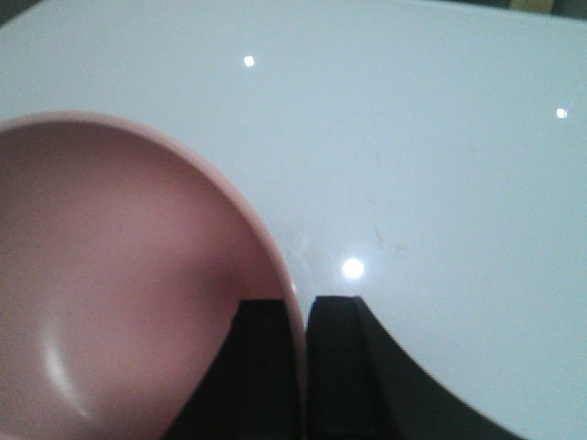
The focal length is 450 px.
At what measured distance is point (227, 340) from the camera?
98mm

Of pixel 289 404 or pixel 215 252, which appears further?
pixel 215 252

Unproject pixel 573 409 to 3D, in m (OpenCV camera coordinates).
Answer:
(0.164, 0.118, 0.269)

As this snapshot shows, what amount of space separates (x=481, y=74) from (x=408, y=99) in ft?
0.269

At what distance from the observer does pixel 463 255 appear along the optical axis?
341mm

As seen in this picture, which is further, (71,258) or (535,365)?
(535,365)

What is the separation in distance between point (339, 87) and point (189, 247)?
0.367 meters

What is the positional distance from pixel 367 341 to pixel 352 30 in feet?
1.717

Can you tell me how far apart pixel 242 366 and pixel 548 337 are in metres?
0.276

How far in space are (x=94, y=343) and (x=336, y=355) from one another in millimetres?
105

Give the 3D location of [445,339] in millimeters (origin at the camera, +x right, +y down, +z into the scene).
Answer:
(99, 87, 303)

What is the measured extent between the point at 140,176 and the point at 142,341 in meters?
0.060

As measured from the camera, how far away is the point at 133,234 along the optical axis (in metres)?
0.157

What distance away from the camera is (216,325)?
15.9cm

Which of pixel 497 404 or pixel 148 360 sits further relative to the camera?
pixel 497 404

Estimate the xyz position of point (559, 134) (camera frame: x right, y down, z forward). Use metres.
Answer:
(0.232, -0.068, 0.402)

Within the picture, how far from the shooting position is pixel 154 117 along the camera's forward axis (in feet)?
1.636

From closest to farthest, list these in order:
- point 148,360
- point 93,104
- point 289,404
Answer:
point 289,404 < point 148,360 < point 93,104

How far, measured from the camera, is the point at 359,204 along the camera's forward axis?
38.3cm

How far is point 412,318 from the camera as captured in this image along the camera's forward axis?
315mm

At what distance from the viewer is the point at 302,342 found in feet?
0.329

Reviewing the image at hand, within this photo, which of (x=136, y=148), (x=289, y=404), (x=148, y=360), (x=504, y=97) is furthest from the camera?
(x=504, y=97)

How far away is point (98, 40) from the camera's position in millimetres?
627
